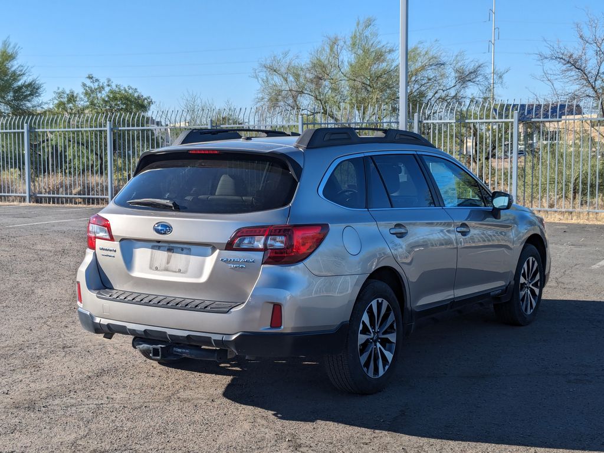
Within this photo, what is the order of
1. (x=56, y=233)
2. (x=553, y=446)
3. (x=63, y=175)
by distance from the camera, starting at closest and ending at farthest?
(x=553, y=446)
(x=56, y=233)
(x=63, y=175)

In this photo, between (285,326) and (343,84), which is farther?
(343,84)

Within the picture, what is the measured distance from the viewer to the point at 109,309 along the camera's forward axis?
15.7 ft

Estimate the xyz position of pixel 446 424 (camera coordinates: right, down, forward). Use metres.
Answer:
(0.88, 1.20, 4.41)

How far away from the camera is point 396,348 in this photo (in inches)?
202

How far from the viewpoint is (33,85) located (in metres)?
33.9

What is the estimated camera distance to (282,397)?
492 centimetres

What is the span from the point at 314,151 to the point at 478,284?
86.9 inches

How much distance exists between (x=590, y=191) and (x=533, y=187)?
1.77 meters

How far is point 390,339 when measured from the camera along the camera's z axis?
509cm

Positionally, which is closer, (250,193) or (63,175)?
(250,193)

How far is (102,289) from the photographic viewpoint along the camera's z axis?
16.1 ft

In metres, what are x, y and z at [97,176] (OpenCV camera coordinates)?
(-6.29, -1.53, 22.42)

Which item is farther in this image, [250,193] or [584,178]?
[584,178]

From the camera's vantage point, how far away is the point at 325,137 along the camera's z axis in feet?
16.5

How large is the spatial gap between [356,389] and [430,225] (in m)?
1.45

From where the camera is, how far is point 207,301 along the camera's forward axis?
4.48 m

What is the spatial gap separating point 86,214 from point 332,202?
49.2ft

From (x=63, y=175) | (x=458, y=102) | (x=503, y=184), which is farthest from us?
(x=458, y=102)

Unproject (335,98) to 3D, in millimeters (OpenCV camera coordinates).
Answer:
(1394, -5251, 29969)

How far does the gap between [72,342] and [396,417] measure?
3.16m

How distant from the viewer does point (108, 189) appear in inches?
828

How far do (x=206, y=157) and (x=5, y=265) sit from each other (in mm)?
6678
